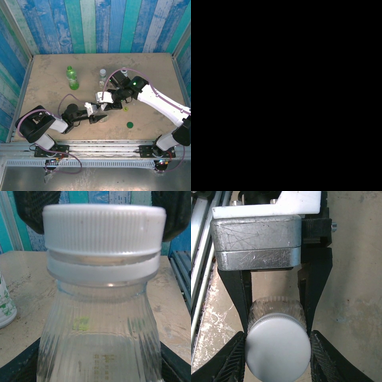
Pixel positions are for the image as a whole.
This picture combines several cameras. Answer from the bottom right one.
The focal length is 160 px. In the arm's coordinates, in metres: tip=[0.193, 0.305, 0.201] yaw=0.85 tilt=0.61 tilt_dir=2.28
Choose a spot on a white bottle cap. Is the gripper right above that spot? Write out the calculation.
White bottle cap: pixel (278, 354)
Where the gripper would land: (278, 338)
Error right in the image ≈ 0.000 m
Error up in the image ≈ -0.007 m
Image right, in the arm's axes = (cos(yaw), sin(yaw)) = (cos(0.85), sin(0.85)) = (0.660, 0.751)
Image up, in the arm's axes = (-sin(yaw), cos(yaw)) = (-0.751, 0.660)
Move = error right × image right + error up × image up = 0.000 × (0.660, 0.751) + (-0.007) × (-0.751, 0.660) = (0.005, -0.005) m
New position = tip + move = (0.193, 0.305) + (0.005, -0.005) = (0.198, 0.300) m
Length of the move = √(0.005² + (-0.005)²) = 0.007 m
Lined up (within 0.02 m)? 0.007 < 0.02, so yes
